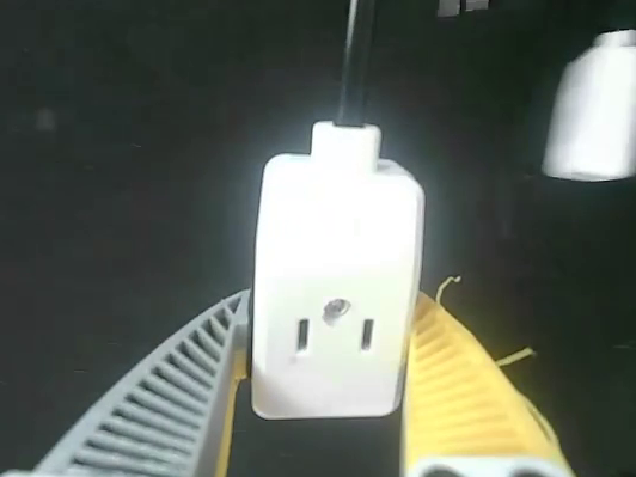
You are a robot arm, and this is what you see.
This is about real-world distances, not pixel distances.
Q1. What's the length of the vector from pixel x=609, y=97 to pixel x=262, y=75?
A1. That's roughly 0.156 meters.

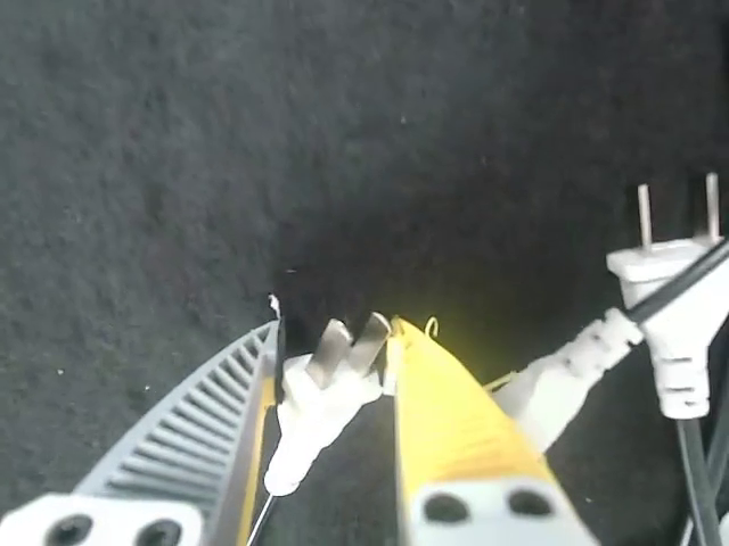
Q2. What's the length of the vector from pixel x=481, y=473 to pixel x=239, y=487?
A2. That's roughly 0.040 meters.

